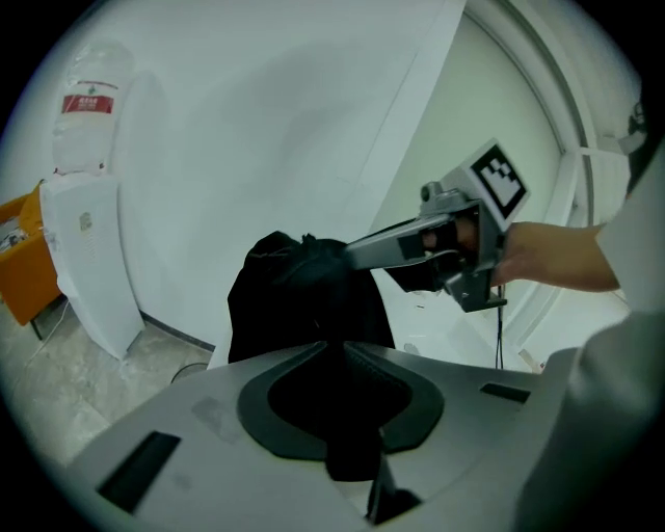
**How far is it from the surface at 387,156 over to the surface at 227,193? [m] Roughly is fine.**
Estimated: 0.47 m.

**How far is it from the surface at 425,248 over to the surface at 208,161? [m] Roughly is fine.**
Estimated: 0.56 m.

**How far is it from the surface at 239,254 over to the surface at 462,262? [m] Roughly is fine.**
Estimated: 0.55 m.

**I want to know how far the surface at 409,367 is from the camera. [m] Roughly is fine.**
Looks like 0.06 m.

